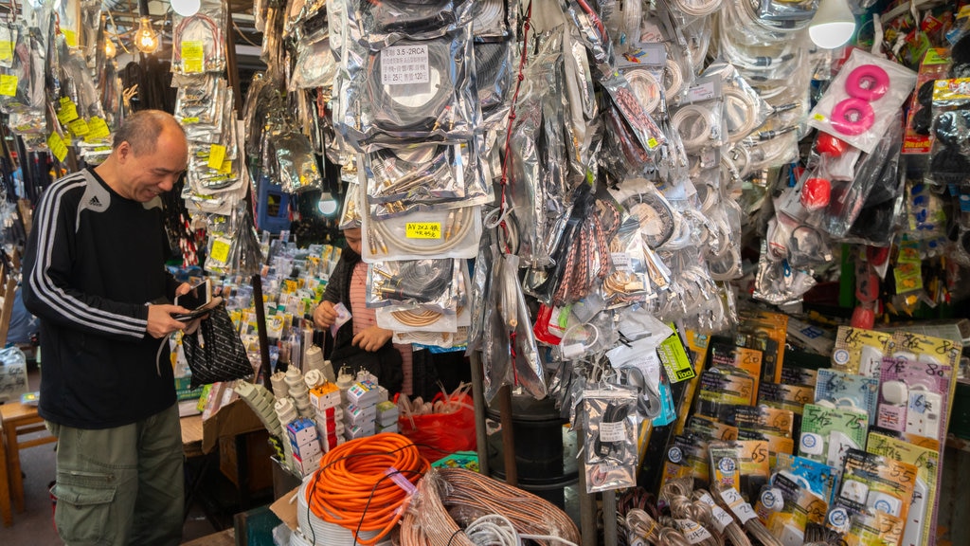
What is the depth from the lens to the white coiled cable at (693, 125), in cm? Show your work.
Edge pixels: (671, 126), (721, 126)
Actual size across the view ~ 14.3 cm
Apparent size = 721 - 671 = 50 px
Focal length ~ 620 px
Depth = focal length * actual size / apparent size = 620 * 14.3 / 50 = 177.3 cm
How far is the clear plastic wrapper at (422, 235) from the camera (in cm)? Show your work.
Edge pixels: (360, 230), (481, 230)
Actual size across the view ~ 26.8 cm
Apparent size = 481 - 360 = 121 px
Depth = focal length * actual size / apparent size = 620 * 26.8 / 121 = 137.3 cm
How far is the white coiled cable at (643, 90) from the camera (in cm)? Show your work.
Edge pixels: (630, 69), (655, 111)
Actual size across the view ~ 12.0 cm
Apparent size = sqrt((655 - 630)**2 + (111 - 69)**2) = 49 px
Depth = focal length * actual size / apparent size = 620 * 12.0 / 49 = 151.8 cm
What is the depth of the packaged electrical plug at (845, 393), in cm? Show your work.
Edge pixels: (814, 390), (876, 403)
Actual size across the view ~ 24.6 cm
Apparent size = sqrt((876 - 814)**2 + (403 - 390)**2) = 63 px
Depth = focal length * actual size / apparent size = 620 * 24.6 / 63 = 242.1 cm
